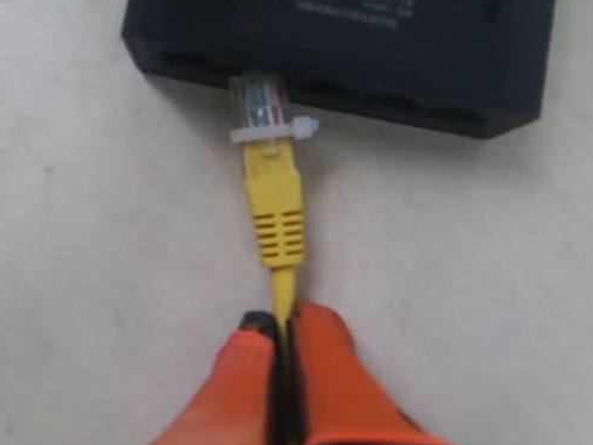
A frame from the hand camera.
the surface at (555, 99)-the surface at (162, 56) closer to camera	The surface at (162, 56)
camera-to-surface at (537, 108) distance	0.116 meters
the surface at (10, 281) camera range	0.125 meters
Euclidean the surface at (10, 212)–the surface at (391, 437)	0.095 meters
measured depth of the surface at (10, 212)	0.126 meters
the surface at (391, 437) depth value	0.073 meters
